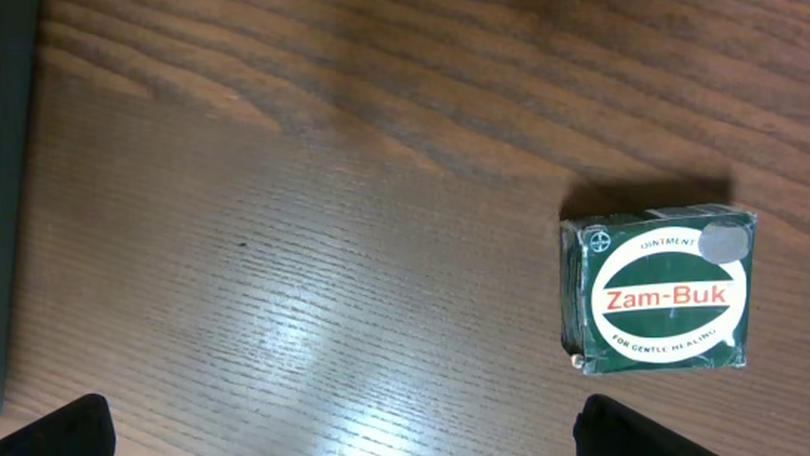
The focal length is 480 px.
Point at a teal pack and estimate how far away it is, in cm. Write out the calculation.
Position in the image: (653, 262)
Endpoints: (656, 210), (664, 367)
Span in the image = √((664 − 656)² + (367 − 210)²) = 157 px
True span ≈ 6.3 cm
Depth = focal length × true span / span in the image = 480 × 6.3 / 157 = 19.3 cm
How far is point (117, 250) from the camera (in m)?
0.233
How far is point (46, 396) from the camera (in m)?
0.256
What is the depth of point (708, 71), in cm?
18.7
